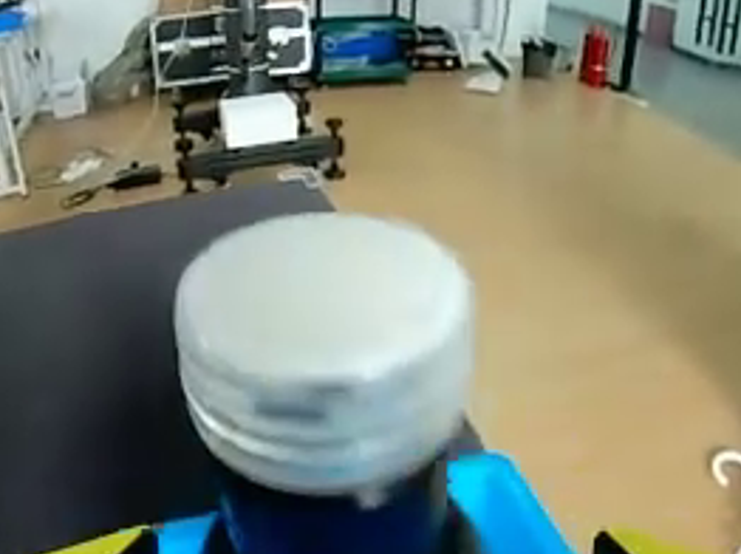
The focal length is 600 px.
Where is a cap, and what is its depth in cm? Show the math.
Position in the image: (326, 326)
Opposite edges: (179, 353), (470, 353)
Size in the image = 470 - 179 = 291 px
Actual size ≈ 3.5 cm
Depth = focal length · actual size / size in the image = 600 · 3.5 / 291 = 7.2 cm
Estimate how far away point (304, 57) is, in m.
3.309
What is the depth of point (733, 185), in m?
2.651
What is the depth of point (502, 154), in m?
2.733
